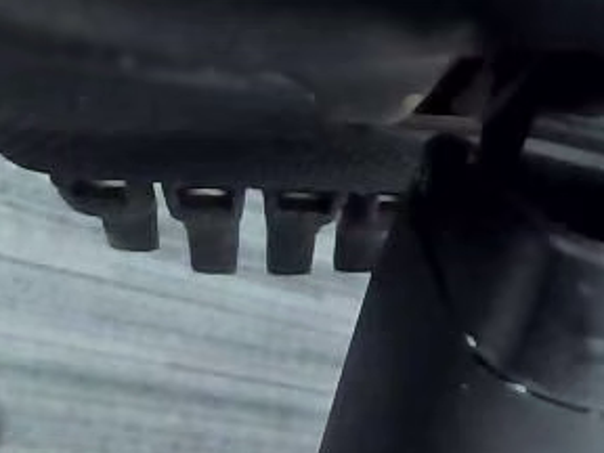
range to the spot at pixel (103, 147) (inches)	3
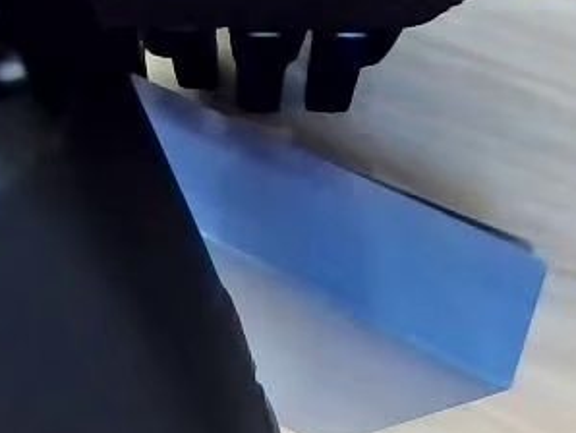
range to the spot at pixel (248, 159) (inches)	6
